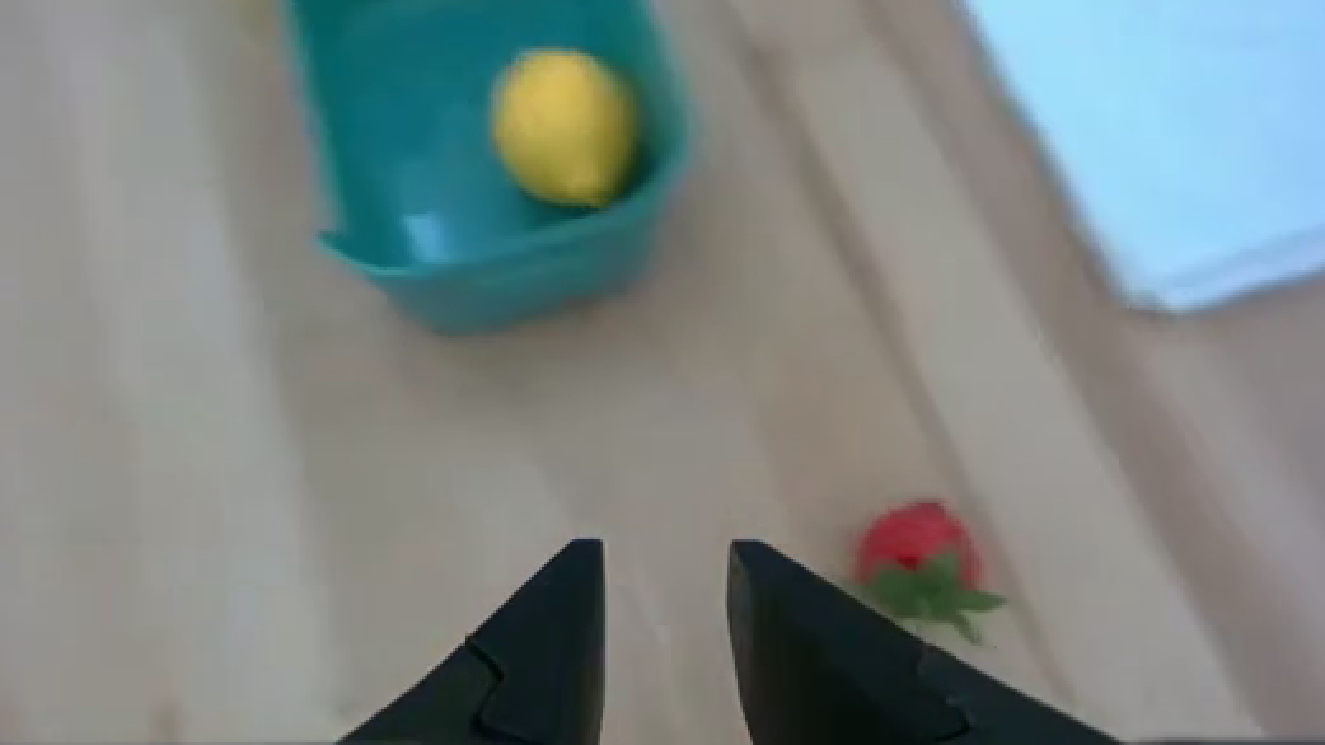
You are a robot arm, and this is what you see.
Prompt: To wedge a folded napkin into the gap between the strawberry at (914, 558) and the lemon, which side of the strawberry at (914, 558) should it go against, from the camera's view: left or right?
Response: Left

Prompt: If things can only be pushed leftward in the camera's view, which of the lemon or the strawberry at (914, 558) should be pushed to widen the gap between them?
Response: The lemon

